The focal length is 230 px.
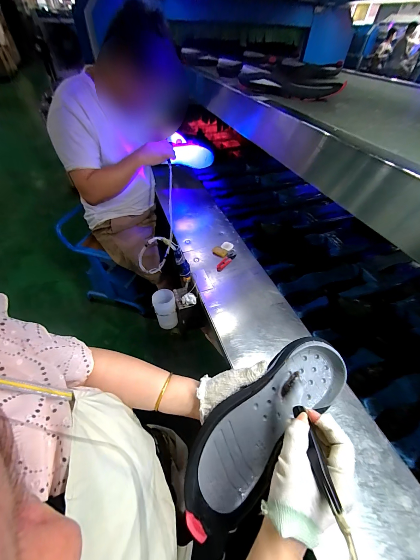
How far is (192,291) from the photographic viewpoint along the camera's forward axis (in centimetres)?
74.3

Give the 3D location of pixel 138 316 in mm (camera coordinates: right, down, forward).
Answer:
(-440, 224, 1409)

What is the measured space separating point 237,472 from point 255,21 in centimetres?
164.0

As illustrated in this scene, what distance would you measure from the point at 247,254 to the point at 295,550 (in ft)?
2.225

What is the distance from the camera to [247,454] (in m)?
0.326

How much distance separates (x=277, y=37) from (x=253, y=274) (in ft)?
4.311

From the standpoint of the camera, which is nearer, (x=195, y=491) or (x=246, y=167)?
(x=195, y=491)

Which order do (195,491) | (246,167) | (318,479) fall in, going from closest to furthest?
1. (318,479)
2. (195,491)
3. (246,167)

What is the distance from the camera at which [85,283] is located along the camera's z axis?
4.680 feet

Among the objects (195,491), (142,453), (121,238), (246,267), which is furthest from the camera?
(121,238)

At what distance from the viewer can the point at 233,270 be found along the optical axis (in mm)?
756

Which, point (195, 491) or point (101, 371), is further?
point (101, 371)

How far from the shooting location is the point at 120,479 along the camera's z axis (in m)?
0.219

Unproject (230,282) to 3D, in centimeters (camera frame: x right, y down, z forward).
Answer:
(6.4, 0.8, 72.6)

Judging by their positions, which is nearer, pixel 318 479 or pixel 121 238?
pixel 318 479

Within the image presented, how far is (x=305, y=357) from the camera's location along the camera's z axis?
0.365 m

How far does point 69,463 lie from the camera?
0.194 m

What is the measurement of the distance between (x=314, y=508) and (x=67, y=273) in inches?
62.64

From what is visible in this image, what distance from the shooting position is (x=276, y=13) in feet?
3.432

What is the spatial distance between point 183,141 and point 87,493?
1095mm

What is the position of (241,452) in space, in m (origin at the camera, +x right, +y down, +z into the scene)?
(0.044, 0.244, 0.325)

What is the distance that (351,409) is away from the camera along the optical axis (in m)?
0.495

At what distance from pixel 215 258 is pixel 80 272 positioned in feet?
3.424
